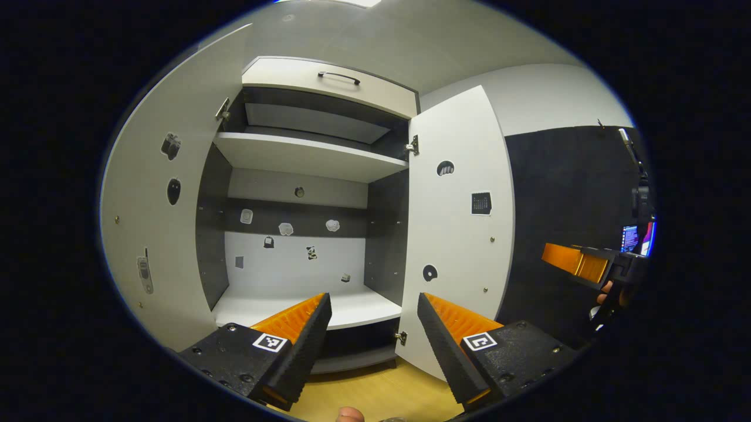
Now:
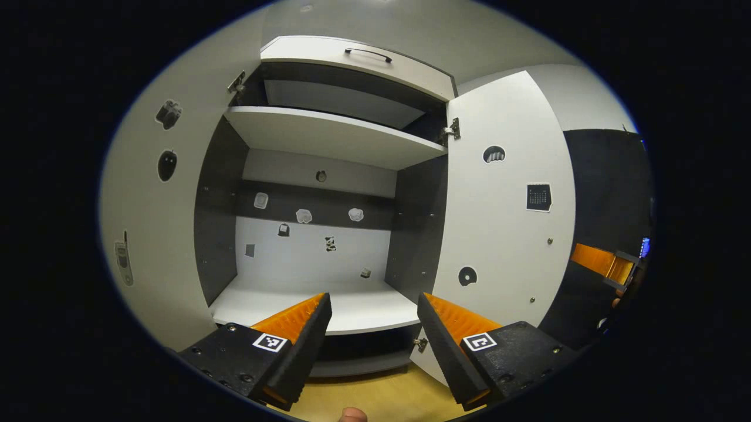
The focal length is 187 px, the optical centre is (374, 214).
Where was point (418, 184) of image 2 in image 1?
[386, 195]
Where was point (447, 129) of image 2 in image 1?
[408, 145]
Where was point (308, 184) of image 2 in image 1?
[288, 199]
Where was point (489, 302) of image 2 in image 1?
[451, 295]
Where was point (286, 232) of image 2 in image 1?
[271, 244]
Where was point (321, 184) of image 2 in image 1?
[300, 199]
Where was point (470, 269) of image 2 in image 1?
[431, 267]
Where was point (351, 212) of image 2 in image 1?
[328, 223]
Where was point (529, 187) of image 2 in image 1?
[473, 196]
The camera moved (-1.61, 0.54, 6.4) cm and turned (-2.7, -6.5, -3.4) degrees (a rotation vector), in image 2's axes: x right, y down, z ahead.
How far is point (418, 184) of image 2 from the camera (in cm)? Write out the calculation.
In image 1: (386, 195)
Lens distortion: small
With the camera's turn undone = (386, 195) rotated by (2.7, 6.5, 3.4) degrees = (409, 187)
Shift in x = 409 - 418 = -9 px, too small to triangulate
Depth ≈ 48.1 cm
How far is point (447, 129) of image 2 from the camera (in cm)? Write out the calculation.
In image 1: (408, 145)
Lens distortion: too large to triangulate
Depth ≈ 35.8 cm
